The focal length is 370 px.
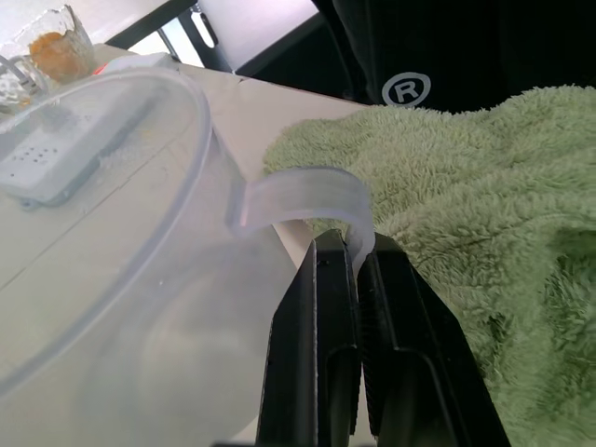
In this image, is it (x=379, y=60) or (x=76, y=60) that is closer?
(x=379, y=60)

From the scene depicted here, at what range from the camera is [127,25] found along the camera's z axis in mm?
773

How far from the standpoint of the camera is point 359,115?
7.15 inches

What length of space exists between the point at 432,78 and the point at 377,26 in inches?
2.73

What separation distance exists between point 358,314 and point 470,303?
43 mm

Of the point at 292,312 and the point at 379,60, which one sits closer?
the point at 292,312

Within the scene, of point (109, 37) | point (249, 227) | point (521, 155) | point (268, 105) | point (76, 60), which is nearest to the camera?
point (249, 227)

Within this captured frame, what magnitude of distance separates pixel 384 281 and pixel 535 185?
59 millimetres

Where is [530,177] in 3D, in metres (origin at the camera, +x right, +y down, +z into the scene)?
(0.063, -0.012, 0.099)

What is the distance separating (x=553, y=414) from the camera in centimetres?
9.4

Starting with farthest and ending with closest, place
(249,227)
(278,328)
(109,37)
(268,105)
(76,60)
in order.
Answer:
(109,37), (76,60), (268,105), (249,227), (278,328)

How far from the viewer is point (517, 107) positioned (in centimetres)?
14.1

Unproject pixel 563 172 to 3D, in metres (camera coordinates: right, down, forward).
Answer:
(0.074, -0.014, 0.100)

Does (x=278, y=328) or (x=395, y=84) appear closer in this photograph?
(x=278, y=328)

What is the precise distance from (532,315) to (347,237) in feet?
0.189

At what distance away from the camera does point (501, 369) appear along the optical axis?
3.84 inches

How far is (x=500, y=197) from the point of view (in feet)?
0.314

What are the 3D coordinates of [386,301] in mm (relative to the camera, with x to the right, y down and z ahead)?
(16, 14, 66)

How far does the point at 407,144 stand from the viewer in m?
0.150

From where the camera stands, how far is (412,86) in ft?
1.169

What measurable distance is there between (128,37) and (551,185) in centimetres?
88.7

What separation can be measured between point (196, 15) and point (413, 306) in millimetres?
949

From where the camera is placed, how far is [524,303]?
94mm
